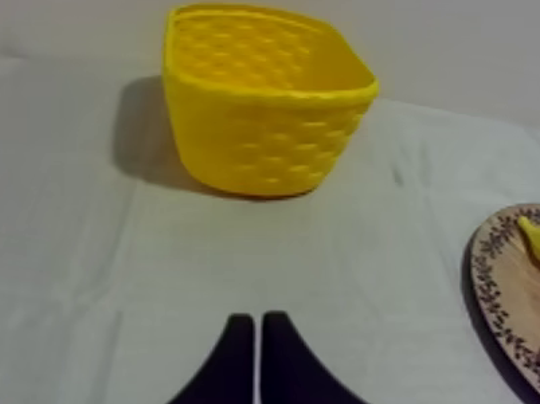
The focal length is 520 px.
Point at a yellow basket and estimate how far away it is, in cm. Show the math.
Pixel: (277, 132)
Opposite edges: (164, 88), (360, 116)
Apparent span = √((360 − 164)² + (116 − 88)²) = 198 px
True span ≈ 16.6 cm
Distance = focal length × true span ÷ apparent span = 520 × 16.6 ÷ 198 = 43.6 cm
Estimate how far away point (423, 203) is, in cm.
50.7
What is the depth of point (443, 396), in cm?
32.8
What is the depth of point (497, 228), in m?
0.473
